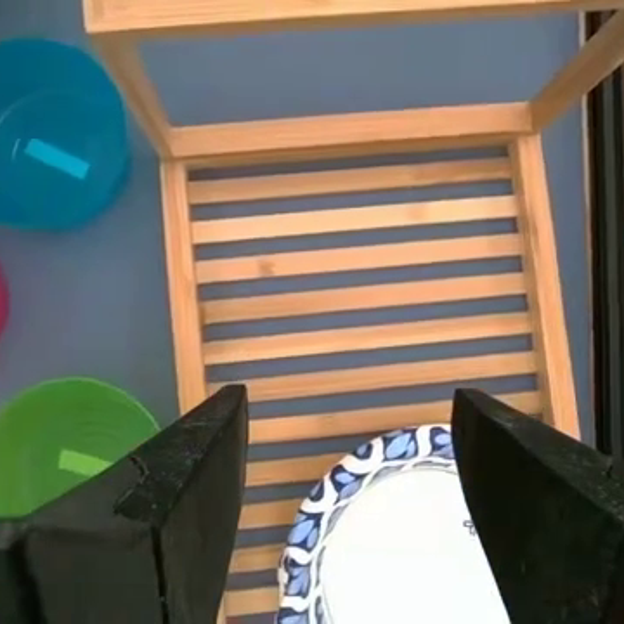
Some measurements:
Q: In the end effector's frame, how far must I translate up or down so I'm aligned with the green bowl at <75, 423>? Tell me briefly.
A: Move the gripper 13.5 cm down.
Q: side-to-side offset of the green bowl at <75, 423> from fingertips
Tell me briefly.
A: Looks like 15.2 cm left.
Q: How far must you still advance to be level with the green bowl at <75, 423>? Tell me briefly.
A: Looks like 21.2 cm.
